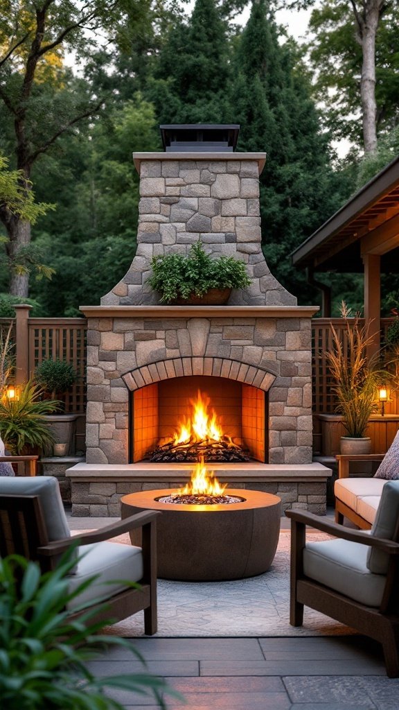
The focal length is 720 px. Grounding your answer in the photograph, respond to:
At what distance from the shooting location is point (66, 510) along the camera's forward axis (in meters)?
7.23

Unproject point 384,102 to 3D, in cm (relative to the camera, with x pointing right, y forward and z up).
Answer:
(430, 1667, 585)

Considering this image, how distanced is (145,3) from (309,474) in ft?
36.9

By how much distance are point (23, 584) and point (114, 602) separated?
1.69m

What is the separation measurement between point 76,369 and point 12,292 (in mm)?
6801

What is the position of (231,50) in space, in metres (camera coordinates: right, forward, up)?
(0.75, 16.67, 7.05)

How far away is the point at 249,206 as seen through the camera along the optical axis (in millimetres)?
7379

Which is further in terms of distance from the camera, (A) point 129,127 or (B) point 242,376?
(A) point 129,127

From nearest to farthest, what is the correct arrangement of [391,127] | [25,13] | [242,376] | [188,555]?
[188,555] → [242,376] → [25,13] → [391,127]

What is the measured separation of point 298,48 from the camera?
1833 cm

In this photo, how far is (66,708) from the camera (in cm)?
150

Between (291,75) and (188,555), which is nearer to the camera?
(188,555)

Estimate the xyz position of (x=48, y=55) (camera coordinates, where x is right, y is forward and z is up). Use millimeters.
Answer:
(-3445, 16344, 6804)

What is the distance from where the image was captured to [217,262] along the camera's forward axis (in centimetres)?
700

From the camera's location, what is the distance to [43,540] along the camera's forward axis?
303cm

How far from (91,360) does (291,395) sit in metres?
2.01

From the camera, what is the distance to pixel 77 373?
7867 millimetres

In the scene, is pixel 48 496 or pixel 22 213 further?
pixel 22 213

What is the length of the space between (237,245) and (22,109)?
27.0ft

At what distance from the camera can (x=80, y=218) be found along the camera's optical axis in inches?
698

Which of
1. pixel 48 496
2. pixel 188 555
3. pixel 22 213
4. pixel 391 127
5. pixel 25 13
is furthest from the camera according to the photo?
pixel 391 127

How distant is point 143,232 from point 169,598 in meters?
4.12

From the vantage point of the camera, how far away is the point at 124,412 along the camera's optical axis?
707 centimetres
